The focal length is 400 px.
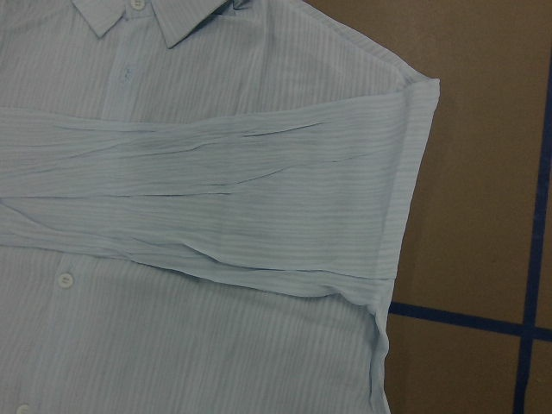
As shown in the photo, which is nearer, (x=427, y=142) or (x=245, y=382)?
(x=245, y=382)

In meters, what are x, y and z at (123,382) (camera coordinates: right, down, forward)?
(-0.123, 0.142, 0.320)

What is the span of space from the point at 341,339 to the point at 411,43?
267 millimetres

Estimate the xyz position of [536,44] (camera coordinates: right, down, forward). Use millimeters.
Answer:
(233, -145, 356)

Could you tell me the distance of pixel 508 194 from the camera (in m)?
0.339

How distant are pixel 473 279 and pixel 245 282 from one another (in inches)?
7.44

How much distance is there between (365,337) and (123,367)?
197mm

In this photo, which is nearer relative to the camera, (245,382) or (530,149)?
(245,382)

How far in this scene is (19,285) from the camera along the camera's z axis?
13.19 inches

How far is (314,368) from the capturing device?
1.055 ft

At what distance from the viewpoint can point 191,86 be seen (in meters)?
0.357

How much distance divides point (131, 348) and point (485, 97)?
1.212 ft

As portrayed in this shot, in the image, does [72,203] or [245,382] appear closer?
[245,382]

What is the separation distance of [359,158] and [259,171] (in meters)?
0.087

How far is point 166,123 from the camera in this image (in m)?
0.353

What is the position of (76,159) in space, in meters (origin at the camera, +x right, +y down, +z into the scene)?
(-0.175, -0.040, 0.348)

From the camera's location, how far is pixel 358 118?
34.8cm

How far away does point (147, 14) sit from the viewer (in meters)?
0.366

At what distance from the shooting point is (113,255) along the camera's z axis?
0.336m

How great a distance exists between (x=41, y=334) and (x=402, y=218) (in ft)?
1.023

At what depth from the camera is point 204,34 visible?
364 mm
